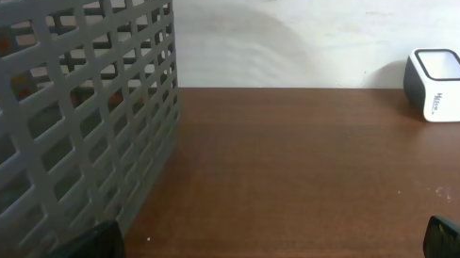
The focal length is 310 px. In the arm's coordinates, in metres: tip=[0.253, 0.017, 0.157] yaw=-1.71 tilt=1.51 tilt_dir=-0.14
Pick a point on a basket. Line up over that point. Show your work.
Basket: at (77, 106)
Where the gripper would land: below the picture
Offset right in the picture ≈ -0.134 m
Offset up in the picture ≈ 0.118 m
Picture right, in the arm's axes = (cos(yaw), sin(yaw)) = (cos(-1.71), sin(-1.71)) = (-0.139, -0.990)
Picture up, in the arm's axes = (-sin(yaw), cos(yaw)) = (0.990, -0.139)
Move = offset right × picture right + offset up × picture up = -0.134 × (-0.139, -0.990) + 0.118 × (0.990, -0.139) = (0.135, 0.116) m
New position = tip + move = (0.253, 0.017) + (0.135, 0.116) = (0.388, 0.133) m
Distance to move = √(0.135² + 0.116²) = 0.178 m
Already lined up (within 0.02 m)? 0.178 ≥ 0.02, so no
